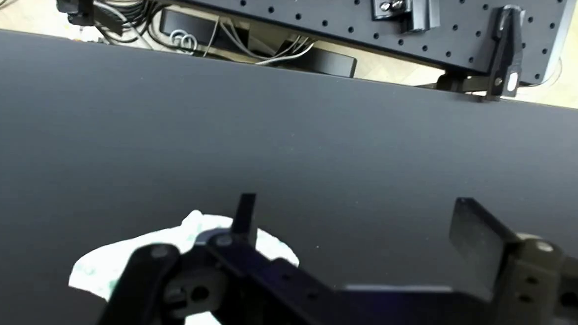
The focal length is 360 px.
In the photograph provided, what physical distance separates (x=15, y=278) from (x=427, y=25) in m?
0.552

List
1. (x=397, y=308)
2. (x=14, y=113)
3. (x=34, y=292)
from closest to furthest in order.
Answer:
(x=397, y=308) → (x=14, y=113) → (x=34, y=292)

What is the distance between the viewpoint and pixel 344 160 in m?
0.438

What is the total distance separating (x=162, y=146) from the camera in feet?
1.342

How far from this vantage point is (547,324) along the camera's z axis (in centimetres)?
7.4

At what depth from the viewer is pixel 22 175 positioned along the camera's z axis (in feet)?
1.297

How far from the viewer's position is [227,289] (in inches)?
4.51

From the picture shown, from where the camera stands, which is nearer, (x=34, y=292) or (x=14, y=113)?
(x=14, y=113)

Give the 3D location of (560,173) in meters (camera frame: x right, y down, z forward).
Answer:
(0.360, 0.015, 0.480)

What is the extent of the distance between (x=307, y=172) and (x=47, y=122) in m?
0.290

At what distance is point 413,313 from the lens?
0.287ft

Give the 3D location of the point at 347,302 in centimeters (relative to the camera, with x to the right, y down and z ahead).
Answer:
(1.3, 3.1, 7.9)

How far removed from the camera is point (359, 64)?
4.074ft

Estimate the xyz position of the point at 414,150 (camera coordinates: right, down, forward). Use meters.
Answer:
(0.155, -0.015, 0.448)

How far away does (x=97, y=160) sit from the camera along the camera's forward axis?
0.403 metres

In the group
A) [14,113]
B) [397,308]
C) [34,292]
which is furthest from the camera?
[34,292]

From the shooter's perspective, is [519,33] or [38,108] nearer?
[38,108]

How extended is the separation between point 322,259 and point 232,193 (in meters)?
0.142

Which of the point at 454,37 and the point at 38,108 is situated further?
the point at 454,37

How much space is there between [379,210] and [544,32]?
296 millimetres

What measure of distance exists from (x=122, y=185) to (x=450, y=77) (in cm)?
43.4

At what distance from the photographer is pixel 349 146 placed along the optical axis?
17.18 inches

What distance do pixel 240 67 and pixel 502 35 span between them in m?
0.312
